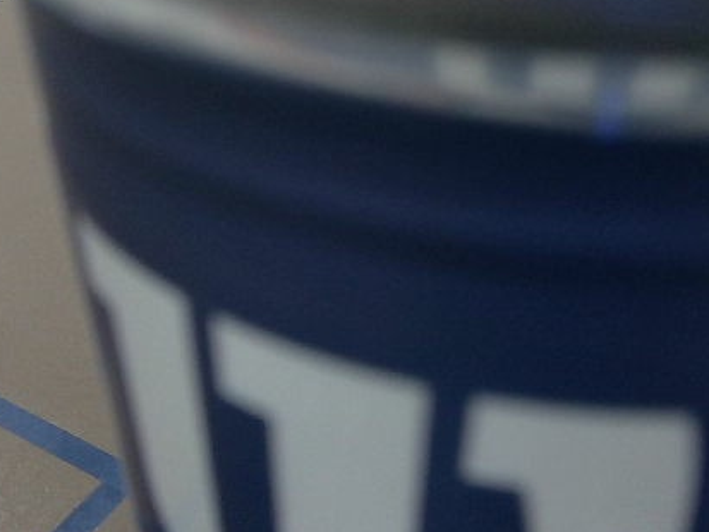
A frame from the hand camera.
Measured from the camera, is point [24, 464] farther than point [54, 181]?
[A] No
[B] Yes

A

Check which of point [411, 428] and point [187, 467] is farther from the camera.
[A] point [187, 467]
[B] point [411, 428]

A

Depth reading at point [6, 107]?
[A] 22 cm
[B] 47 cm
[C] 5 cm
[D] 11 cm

B

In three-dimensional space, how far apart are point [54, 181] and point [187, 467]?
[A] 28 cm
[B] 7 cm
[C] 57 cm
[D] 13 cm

A

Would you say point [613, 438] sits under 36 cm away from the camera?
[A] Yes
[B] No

A

